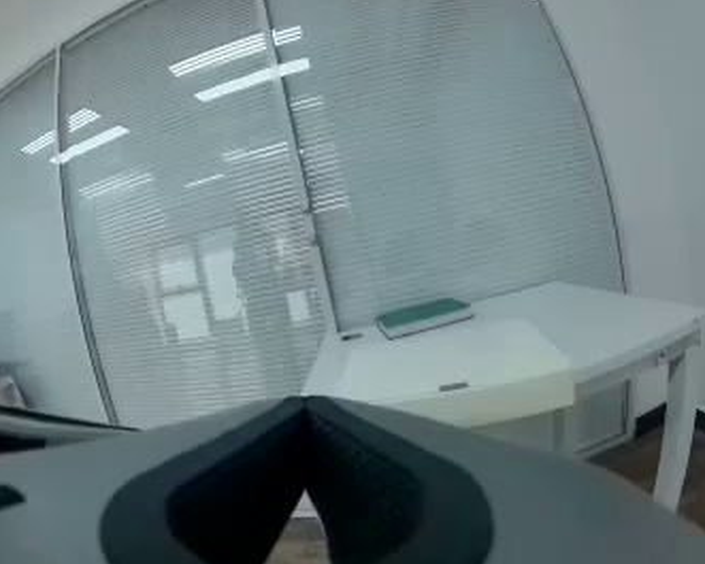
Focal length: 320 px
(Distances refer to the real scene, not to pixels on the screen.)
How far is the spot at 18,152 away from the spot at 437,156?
Close to 82.5 in.
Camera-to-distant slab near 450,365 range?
About 19.5 in.
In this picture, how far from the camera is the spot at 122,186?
Depth: 42.7 in.
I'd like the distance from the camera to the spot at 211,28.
Maybe 38.5 in.
